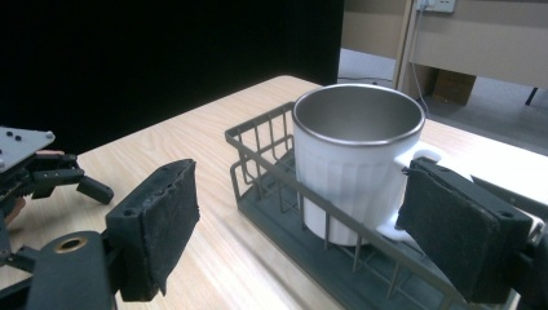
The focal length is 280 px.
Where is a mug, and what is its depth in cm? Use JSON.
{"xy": [358, 120], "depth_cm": 23.3}
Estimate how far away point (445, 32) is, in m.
1.37
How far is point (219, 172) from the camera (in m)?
0.39
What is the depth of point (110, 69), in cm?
75.0
